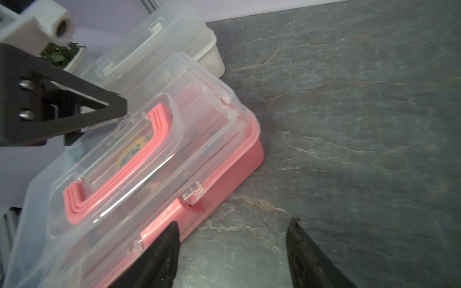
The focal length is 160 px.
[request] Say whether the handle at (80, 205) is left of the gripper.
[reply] yes
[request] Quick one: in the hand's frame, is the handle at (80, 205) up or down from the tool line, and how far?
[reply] 3.0 cm down
